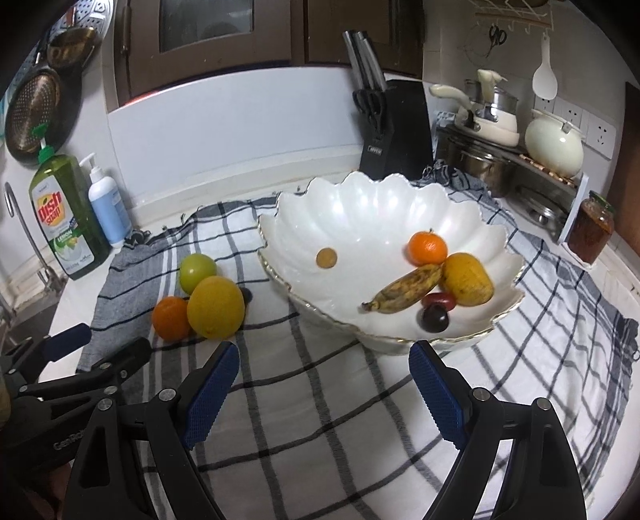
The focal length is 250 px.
Quick one: depth of the point at column 445, row 209? Spell it out.

thirty-one centimetres

Quick one: depth of the point at column 238, row 308? Spell it out.

twenty-one centimetres

Quick one: depth of the point at column 233, row 310? Spell it out.

twenty centimetres

Quick one: depth of the point at column 291, row 342? Spell it out.

twenty-two centimetres

